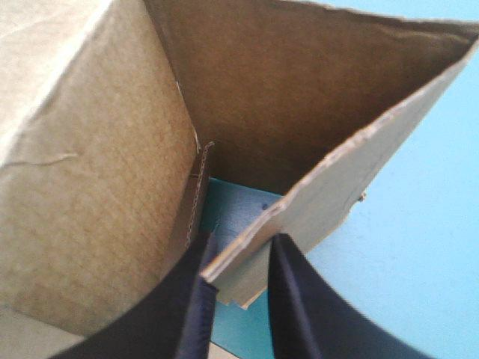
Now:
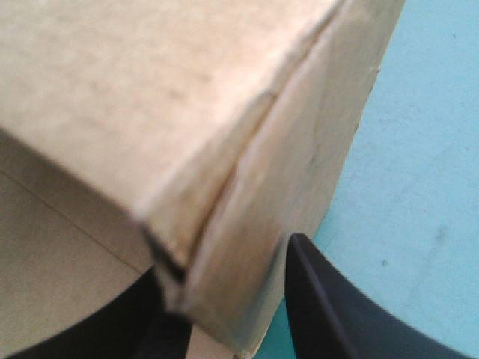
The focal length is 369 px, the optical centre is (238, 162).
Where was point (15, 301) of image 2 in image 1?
out of view
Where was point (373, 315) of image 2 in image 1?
on the gripper
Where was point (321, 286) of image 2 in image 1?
on the gripper
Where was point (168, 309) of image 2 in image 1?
on the gripper
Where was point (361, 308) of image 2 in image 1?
on the gripper
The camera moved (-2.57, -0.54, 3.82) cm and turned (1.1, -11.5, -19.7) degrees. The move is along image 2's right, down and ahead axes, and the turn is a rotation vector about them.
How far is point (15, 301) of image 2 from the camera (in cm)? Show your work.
In image 1: out of view, so can't triangulate
Estimated depth ≈ 23.9 cm
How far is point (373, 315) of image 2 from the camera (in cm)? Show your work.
In image 1: it moves with the camera, so can't triangulate
Estimated depth ≈ 7.5 cm
